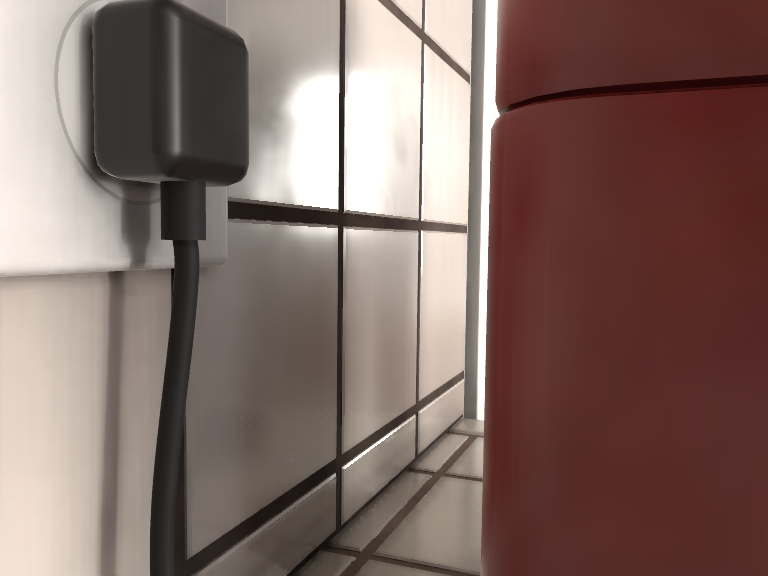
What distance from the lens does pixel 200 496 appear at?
21.2cm

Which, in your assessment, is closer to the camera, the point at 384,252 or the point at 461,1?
the point at 384,252

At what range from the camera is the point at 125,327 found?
179 mm

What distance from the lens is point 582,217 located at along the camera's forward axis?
0.497 ft

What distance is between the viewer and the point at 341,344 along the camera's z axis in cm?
31.0

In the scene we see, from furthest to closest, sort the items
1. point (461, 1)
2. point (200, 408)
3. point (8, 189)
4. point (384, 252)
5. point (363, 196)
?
point (461, 1), point (384, 252), point (363, 196), point (200, 408), point (8, 189)

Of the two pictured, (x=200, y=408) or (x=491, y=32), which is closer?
(x=200, y=408)

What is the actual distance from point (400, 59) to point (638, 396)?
0.27m

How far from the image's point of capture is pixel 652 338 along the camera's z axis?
147 mm

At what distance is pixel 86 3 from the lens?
6.03 inches

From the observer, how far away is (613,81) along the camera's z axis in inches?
5.84

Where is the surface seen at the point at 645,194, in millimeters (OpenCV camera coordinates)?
(57, -20, 146)

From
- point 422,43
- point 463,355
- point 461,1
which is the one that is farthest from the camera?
point 463,355

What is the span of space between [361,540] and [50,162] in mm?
224

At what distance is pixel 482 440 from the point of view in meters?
0.47

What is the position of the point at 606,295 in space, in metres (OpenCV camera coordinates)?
(0.050, 0.002, 0.150)

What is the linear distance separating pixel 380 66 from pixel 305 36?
80 mm

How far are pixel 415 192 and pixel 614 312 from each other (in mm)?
256

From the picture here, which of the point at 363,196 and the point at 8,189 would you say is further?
the point at 363,196

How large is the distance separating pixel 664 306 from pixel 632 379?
0.02 m

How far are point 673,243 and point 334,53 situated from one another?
0.624ft

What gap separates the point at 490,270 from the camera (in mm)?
178

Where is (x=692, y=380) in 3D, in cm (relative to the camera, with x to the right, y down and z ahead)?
(6.6, 2.0, 14.5)
